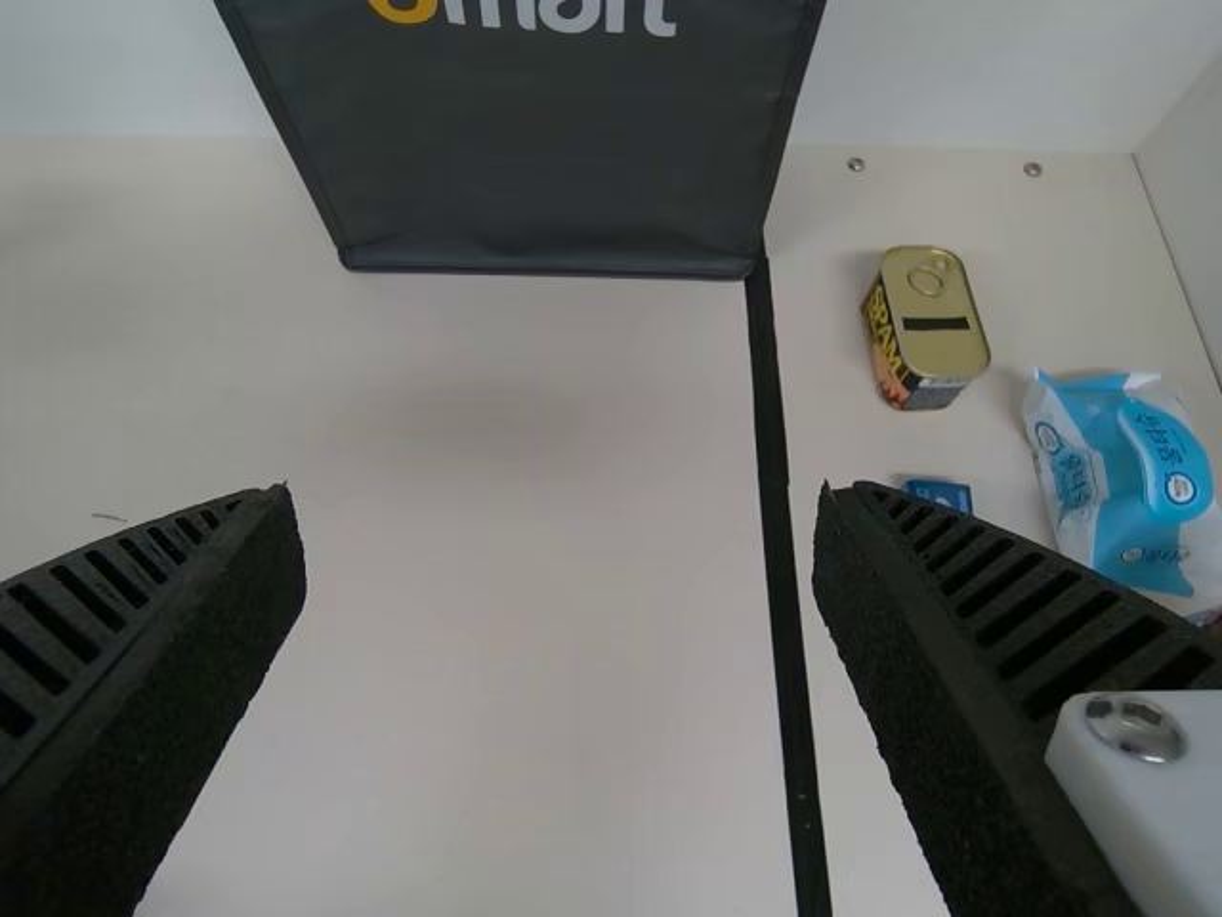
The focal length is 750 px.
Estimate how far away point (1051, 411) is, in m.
0.46
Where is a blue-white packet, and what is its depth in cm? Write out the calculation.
Location: (1121, 463)
Edges: (1100, 374), (1151, 590)
Apparent size = √((1151 − 1100)² + (590 − 374)²) = 222 px
Actual size ≈ 13.5 cm
Depth = focal length × actual size / apparent size = 750 × 13.5 / 222 = 45.6 cm
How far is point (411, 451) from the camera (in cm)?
47.4
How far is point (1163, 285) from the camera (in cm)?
54.3
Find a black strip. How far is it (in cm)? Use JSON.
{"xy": [808, 849], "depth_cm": 38.6}
